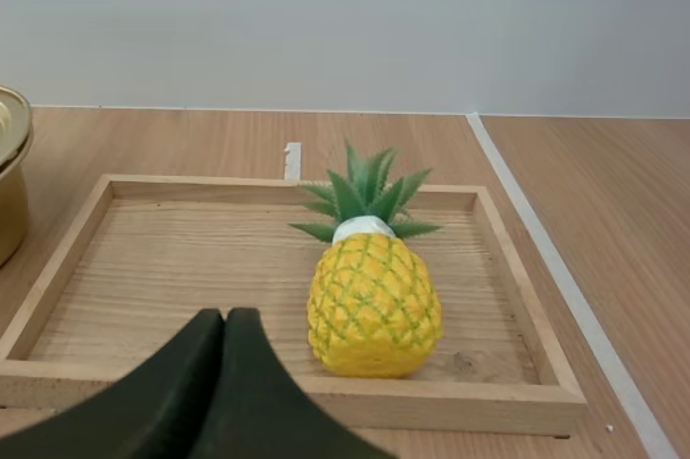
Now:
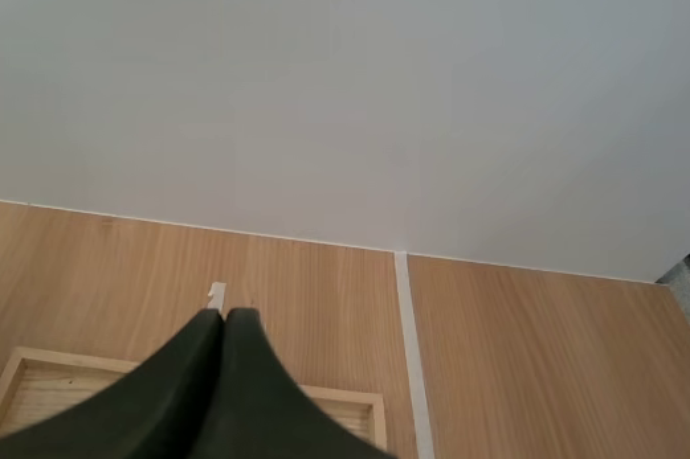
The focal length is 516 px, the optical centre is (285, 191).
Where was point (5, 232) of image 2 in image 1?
[81, 124]
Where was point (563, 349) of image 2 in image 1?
[667, 168]
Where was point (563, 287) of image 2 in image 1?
[650, 128]
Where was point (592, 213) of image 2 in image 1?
[666, 28]
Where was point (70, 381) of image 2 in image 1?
[159, 204]
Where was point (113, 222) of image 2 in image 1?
[182, 112]
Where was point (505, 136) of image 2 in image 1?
out of view
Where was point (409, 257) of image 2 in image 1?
[482, 117]
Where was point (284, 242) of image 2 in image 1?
[352, 114]
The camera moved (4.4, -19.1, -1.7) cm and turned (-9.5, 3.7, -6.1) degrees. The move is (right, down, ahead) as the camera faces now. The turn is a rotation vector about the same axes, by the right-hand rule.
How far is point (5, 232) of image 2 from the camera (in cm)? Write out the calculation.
Same point in image 1: (81, 124)
Lens distortion: small
Without the rotation = (81, 124) rotated by (9.5, -3.7, 6.1) degrees = (46, 6)
Shift in y = 6 − 232 = -226 px
Pixels from centre = 6 − 191 = -185 px
Depth = (focal length × move down − pixels from centre × move ahead) ÷ shift = (516 × (-19.1) − (-185) × (-1.7)) ÷ (-226) = (-9855.6 − 314.5) ÷ (-226) = -10170.1 ÷ (-226) = 45.0 cm
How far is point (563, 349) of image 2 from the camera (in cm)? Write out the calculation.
Same point in image 1: (667, 168)
Lens distortion: small
Without the rotation = (667, 168) rotated by (9.5, -3.7, 6.1) degrees = (627, 122)
Shift in y = 122 − 349 = -227 px
Pixels from centre = 122 − 191 = -69 px
Depth = (focal length × move down − pixels from centre × move ahead) ÷ shift = (516 × (-19.1) − (-69) × (-1.7)) ÷ (-227) = (-9855.6 − 117.3) ÷ (-227) = -9972.9 ÷ (-227) = 43.9 cm
